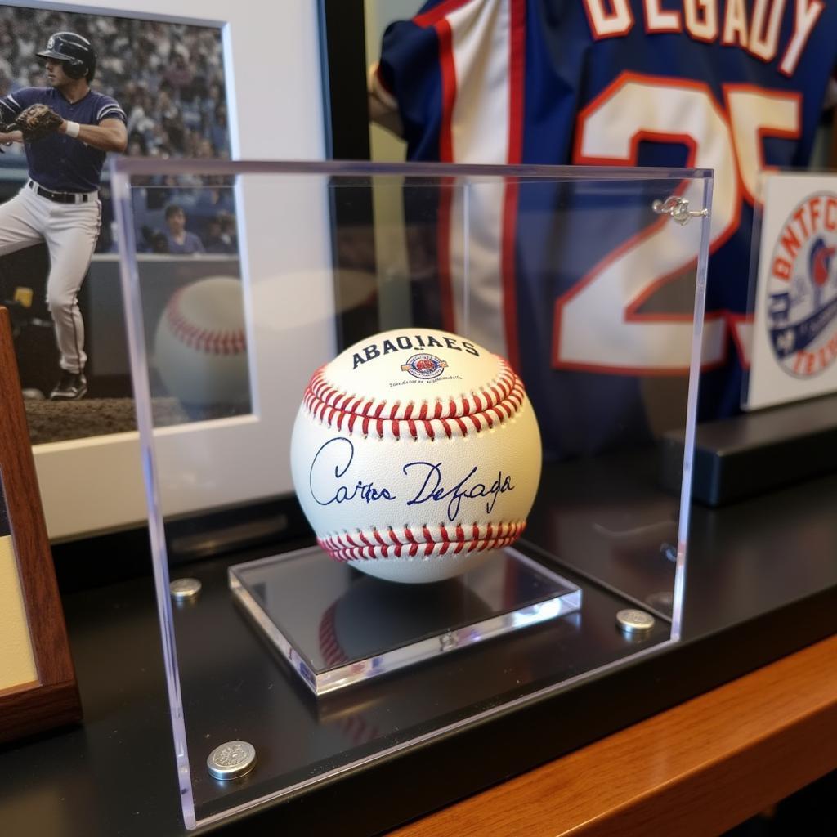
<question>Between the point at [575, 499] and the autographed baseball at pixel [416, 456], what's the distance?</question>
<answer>0.136 metres</answer>
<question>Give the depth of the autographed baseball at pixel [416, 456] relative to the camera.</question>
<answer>0.313 metres</answer>
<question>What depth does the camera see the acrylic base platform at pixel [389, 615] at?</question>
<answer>0.346 metres</answer>
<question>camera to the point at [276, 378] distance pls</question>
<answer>0.393 metres</answer>
